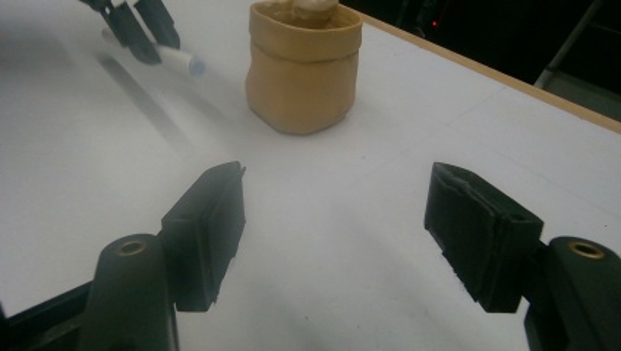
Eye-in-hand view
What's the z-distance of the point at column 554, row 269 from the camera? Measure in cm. Around 6.1 centimeters.
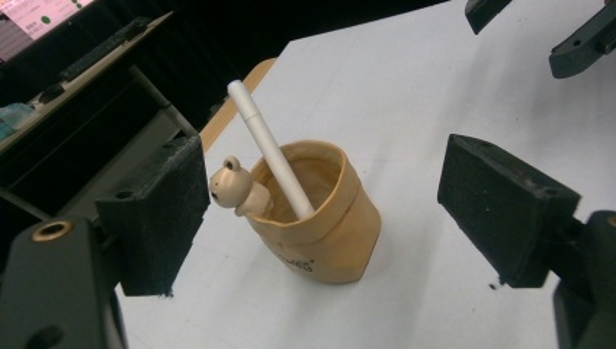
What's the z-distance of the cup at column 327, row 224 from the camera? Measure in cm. Around 17.5 centimeters.
